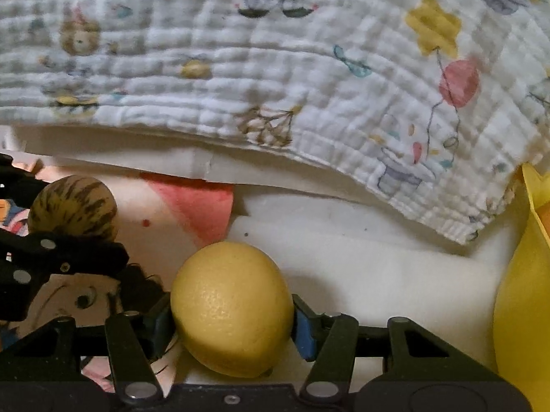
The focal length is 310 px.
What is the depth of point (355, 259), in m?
0.204
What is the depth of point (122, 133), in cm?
19.7
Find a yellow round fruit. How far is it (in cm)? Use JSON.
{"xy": [232, 302], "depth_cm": 10.8}
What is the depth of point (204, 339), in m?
0.107
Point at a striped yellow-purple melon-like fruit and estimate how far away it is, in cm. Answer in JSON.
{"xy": [75, 205], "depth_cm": 13.7}
